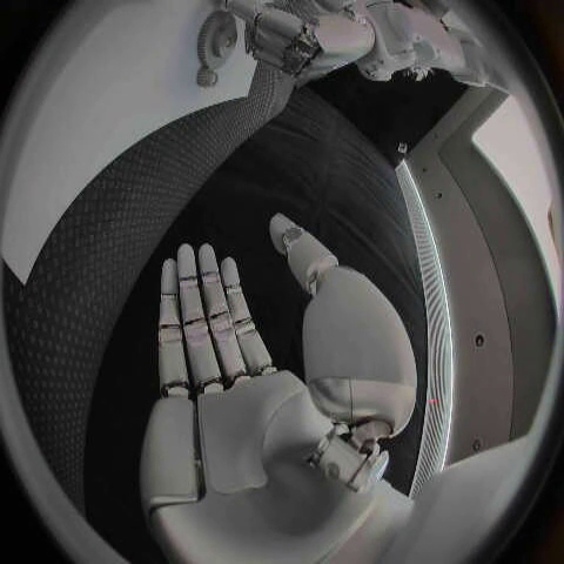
depth of point [154, 142]
Give it in m. Digits only.
0.110

Guess how far point [161, 172] is from the lens. Give it in m. Digits only.
0.145

Which sits further from the lens, point [149, 267] or point [146, 180]?
point [149, 267]

How far away does point [154, 193] sit from the point where this was shot? Give it in m. Digits only.
0.150

